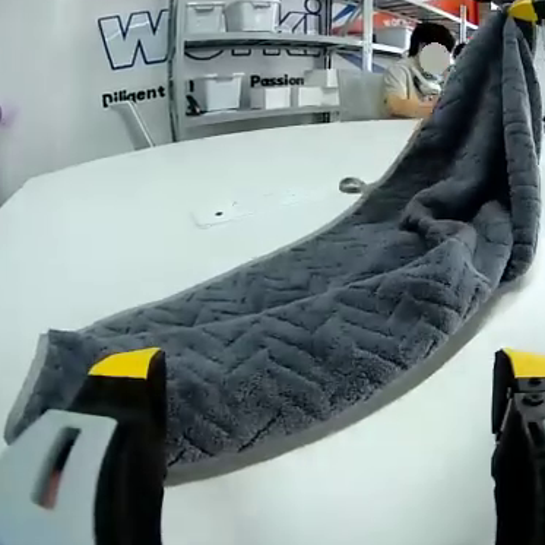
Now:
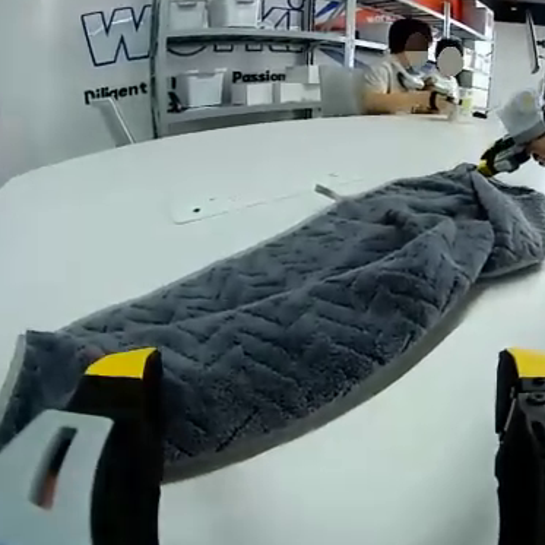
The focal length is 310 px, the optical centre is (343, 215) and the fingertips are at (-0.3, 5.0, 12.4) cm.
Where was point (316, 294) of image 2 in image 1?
[341, 299]
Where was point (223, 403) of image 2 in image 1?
[247, 406]
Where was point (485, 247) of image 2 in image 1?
[505, 253]
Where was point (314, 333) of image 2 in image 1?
[339, 338]
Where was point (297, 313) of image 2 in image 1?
[322, 318]
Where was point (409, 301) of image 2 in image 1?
[432, 308]
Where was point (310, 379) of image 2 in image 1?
[334, 383]
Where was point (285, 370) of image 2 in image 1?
[309, 374]
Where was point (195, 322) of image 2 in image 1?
[219, 325]
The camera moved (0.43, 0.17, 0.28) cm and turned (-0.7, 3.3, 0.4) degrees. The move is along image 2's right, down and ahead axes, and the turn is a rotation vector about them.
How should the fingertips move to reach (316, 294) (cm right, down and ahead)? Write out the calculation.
In image 1: (341, 299)
Lens distortion: small
With the camera's turn undone = (341, 299) rotated by (0.7, -3.3, -0.4) degrees = (324, 295)
Shift in x = 324 − 316 = 8 px, too small to triangulate
Depth by eye ≈ 18.1 cm
Right of the camera ≈ -1.6 cm
Down from the camera ≈ 4.8 cm
Offset = (right, down, depth) − fingertips = (-1.6, 4.8, 18.1) − (-0.3, 5.0, 12.4) = (-1.3, -0.2, 5.7) cm
Is that point where the fingertips would close? no
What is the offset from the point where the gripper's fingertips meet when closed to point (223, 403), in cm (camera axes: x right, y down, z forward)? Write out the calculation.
In image 1: (247, 406)
Lens distortion: too large to triangulate
Depth by eye ≈ 11.3 cm
Right of the camera ≈ -5.4 cm
Down from the camera ≈ 8.5 cm
Offset = (right, down, depth) − fingertips = (-5.4, 8.5, 11.3) − (-0.3, 5.0, 12.4) = (-5.1, 3.5, -1.1) cm
Is that point where the fingertips would close? no
